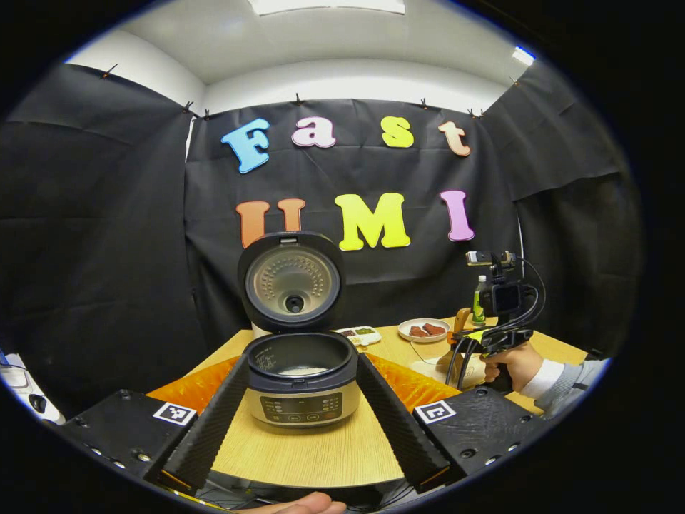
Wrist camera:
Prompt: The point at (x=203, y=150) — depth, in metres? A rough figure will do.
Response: 0.90 m

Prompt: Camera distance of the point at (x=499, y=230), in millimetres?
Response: 1063 mm

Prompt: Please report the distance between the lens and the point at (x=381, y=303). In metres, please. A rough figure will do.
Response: 1.04 m

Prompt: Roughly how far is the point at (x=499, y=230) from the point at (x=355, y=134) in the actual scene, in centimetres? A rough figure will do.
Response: 98 cm

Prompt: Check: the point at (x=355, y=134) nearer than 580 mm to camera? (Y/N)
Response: N

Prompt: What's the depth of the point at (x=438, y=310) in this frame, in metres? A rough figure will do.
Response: 1.06 m

